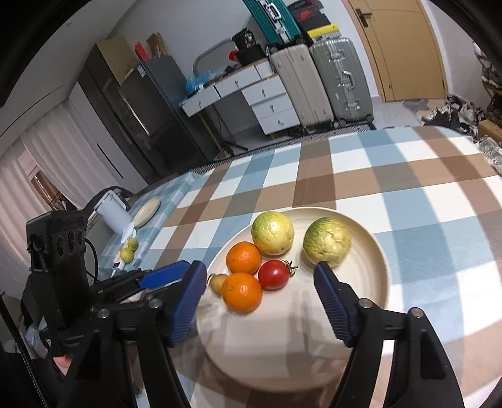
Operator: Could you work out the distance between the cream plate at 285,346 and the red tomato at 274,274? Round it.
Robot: 7 cm
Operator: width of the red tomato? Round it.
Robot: 3 cm
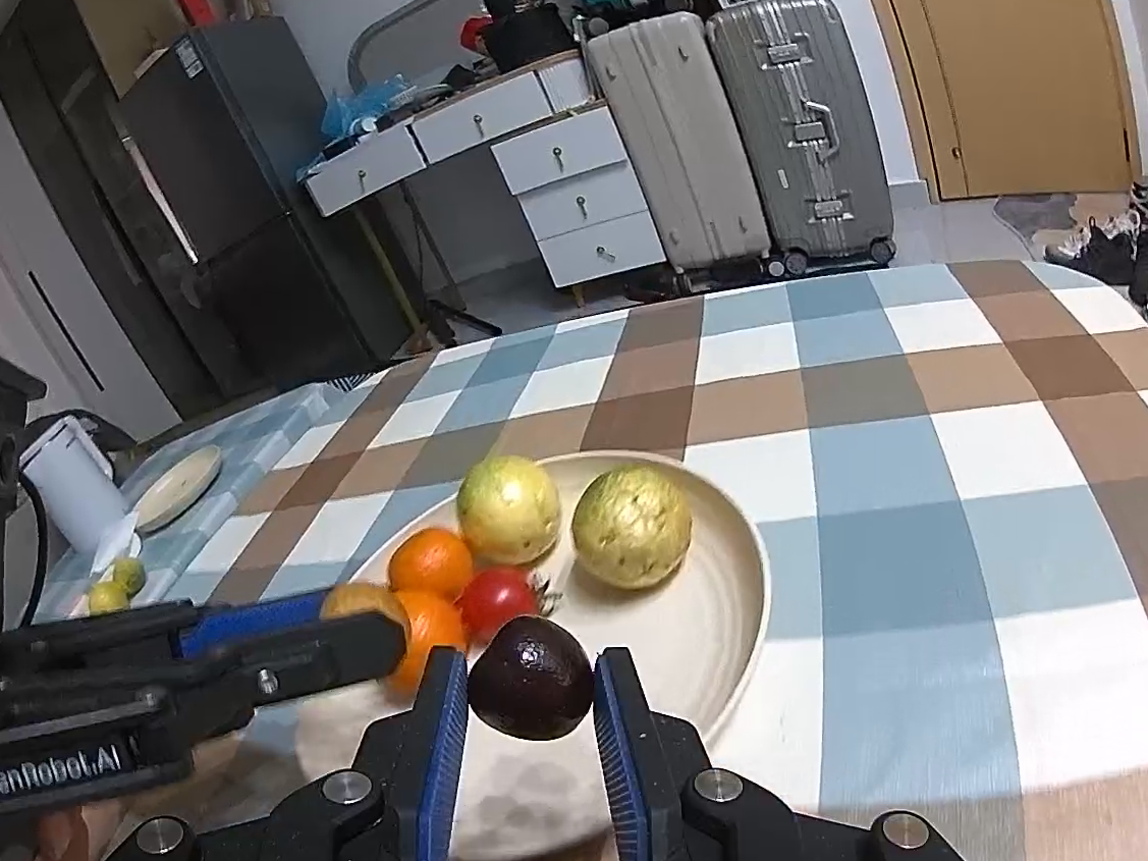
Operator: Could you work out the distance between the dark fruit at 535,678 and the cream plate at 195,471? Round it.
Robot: 96 cm
